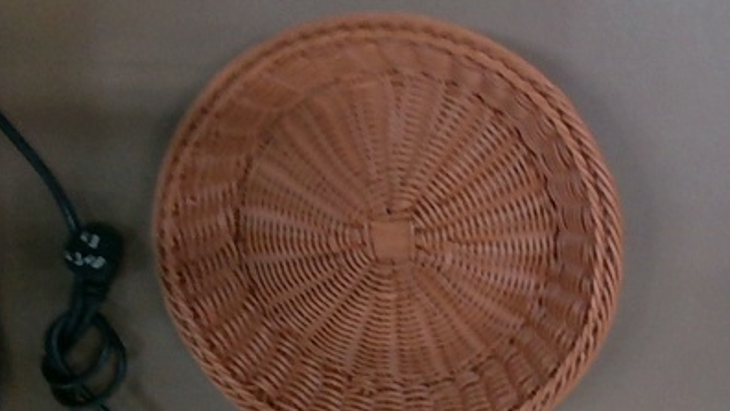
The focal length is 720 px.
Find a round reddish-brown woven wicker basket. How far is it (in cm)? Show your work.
Pixel: (391, 236)
Endpoints: (155, 239), (620, 239)
Apparent span = 620 - 155 = 465 px
Real span ≈ 28.8 cm
Depth = focal length * real span / apparent span = 720 * 28.8 / 465 = 44.6 cm
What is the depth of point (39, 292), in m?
0.526
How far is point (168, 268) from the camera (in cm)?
45.3
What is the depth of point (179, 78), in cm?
48.2
